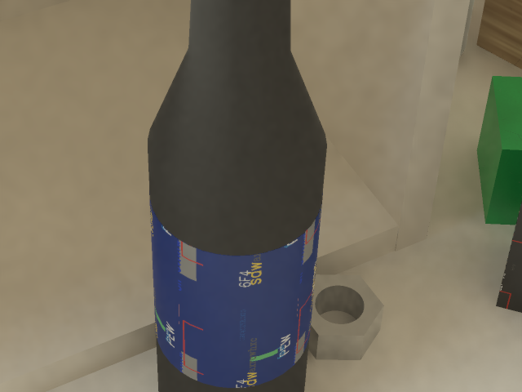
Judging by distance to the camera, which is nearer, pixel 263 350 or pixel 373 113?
pixel 263 350

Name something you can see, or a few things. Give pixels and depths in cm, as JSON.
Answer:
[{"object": "nut", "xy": [351, 303], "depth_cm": 56.5}]

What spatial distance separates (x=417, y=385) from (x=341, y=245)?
0.229ft

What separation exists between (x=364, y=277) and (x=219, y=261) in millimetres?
155

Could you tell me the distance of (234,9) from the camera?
1.263 feet

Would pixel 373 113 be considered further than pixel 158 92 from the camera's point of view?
No

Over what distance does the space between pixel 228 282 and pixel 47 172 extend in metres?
0.177

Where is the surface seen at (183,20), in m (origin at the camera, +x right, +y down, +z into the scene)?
(-0.039, -0.089, 0.677)

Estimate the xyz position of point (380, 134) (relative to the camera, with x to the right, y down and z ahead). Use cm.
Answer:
(5.1, -2.6, 57.1)

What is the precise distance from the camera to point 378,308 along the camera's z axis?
55.2 cm

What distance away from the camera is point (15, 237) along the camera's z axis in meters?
0.573

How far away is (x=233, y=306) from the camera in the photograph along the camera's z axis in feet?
1.508

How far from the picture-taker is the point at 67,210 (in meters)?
0.585

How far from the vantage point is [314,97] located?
2.034ft

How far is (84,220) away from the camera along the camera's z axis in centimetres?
58.1

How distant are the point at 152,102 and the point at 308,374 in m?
0.162

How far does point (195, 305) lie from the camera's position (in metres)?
0.464

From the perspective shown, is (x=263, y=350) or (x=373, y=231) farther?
(x=373, y=231)
